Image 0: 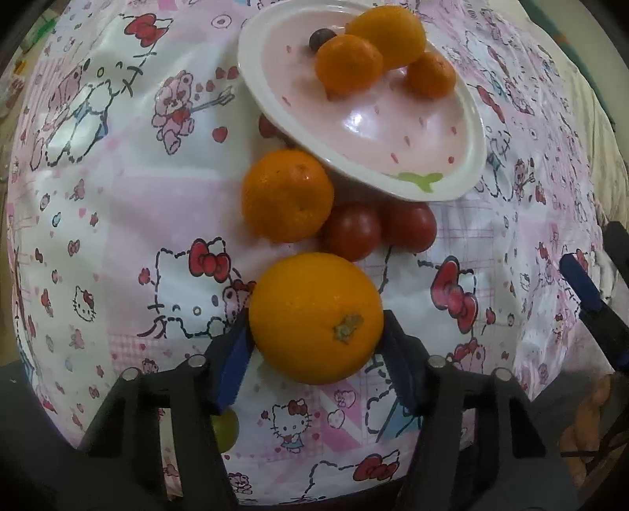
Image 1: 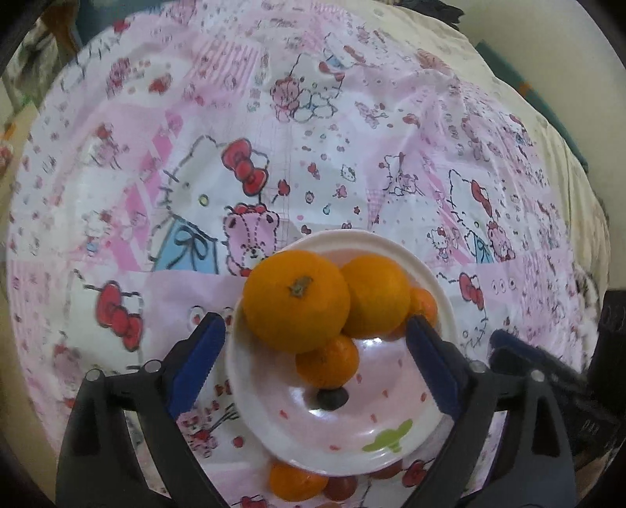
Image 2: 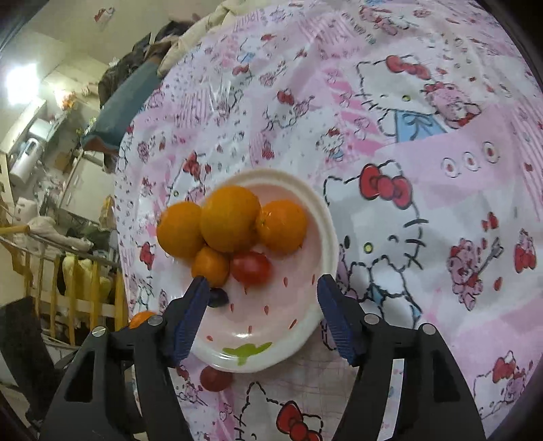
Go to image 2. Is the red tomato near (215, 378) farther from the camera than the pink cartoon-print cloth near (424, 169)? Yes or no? yes
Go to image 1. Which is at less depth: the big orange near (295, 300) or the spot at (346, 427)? the big orange near (295, 300)
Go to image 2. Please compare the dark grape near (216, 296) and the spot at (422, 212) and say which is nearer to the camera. the spot at (422, 212)
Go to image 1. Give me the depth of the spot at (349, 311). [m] 0.150 meters
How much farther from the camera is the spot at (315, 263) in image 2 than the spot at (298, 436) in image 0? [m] 0.045 meters
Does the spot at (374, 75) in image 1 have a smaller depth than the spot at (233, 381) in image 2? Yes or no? no
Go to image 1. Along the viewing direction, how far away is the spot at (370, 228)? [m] 0.213 meters
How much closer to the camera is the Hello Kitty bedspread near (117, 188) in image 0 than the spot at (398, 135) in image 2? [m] 0.043 meters
